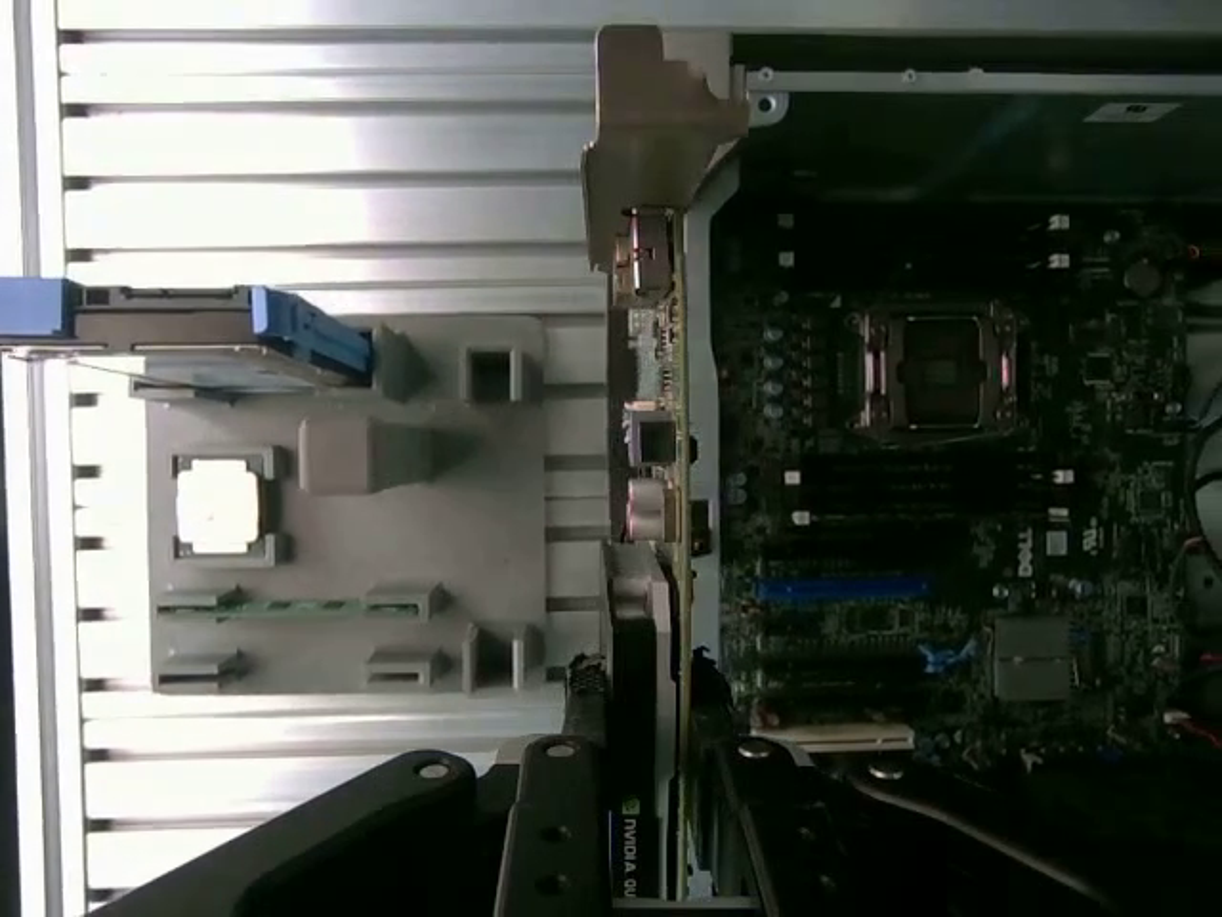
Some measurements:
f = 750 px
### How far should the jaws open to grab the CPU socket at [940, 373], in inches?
The estimated width of the CPU socket at [940, 373] is 3.3 in.

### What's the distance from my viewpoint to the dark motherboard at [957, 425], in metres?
In camera coordinates, the dark motherboard at [957, 425] has a depth of 0.407 m.

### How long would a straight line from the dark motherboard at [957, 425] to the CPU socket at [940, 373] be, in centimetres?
The 3D distance between the dark motherboard at [957, 425] and the CPU socket at [940, 373] comes to 3.0 cm.

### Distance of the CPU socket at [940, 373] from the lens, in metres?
In this image, the depth of the CPU socket at [940, 373] is roughly 0.407 m.

